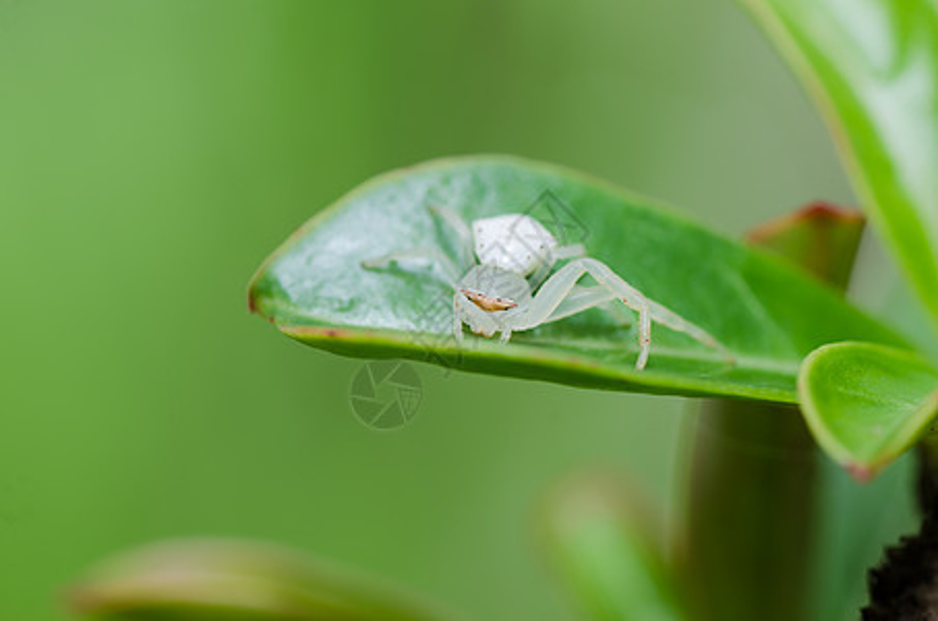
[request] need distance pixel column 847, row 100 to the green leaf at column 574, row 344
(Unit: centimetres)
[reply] 1.8
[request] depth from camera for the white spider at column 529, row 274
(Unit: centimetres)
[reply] 8.4
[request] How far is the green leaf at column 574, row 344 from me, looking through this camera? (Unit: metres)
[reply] 0.073
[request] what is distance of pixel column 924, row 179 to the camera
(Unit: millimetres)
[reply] 75
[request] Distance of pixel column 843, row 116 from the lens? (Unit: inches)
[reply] 3.0
